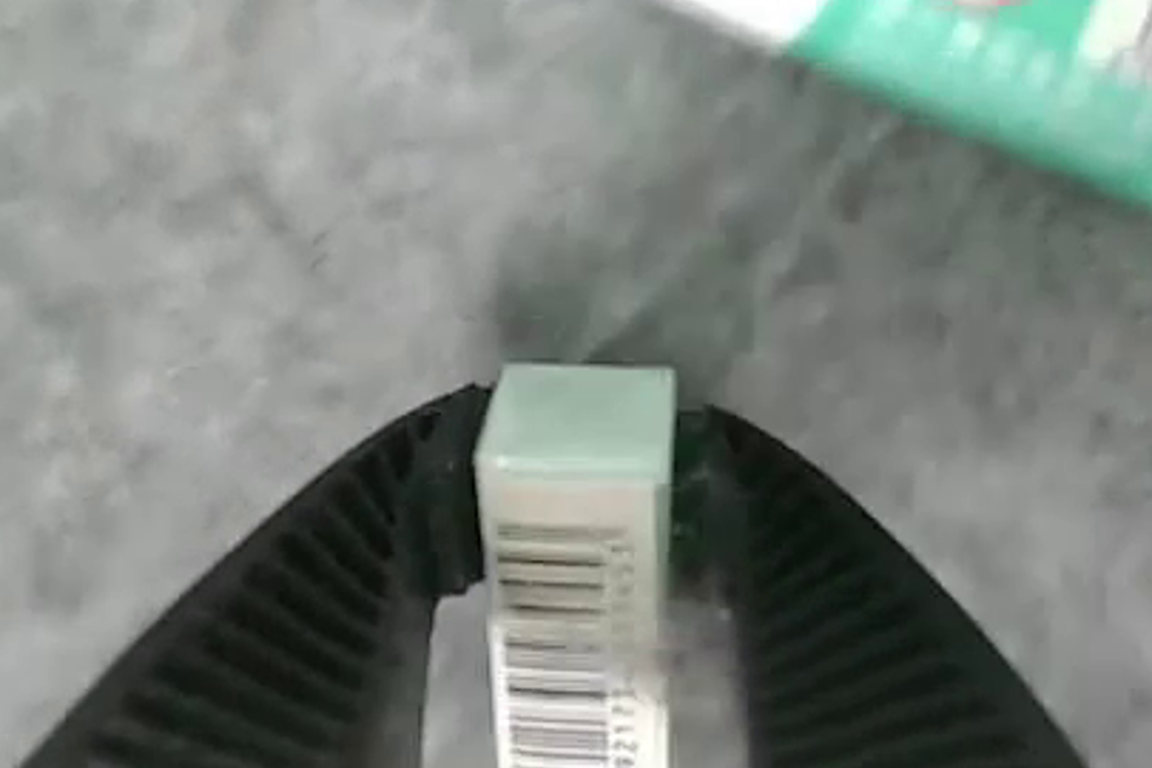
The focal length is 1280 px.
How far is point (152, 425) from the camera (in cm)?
12.8
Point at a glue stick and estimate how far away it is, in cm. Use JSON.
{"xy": [1033, 21], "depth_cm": 9.4}
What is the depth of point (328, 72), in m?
0.114
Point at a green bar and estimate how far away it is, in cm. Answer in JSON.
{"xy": [573, 462], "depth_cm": 10.8}
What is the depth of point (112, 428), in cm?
12.8
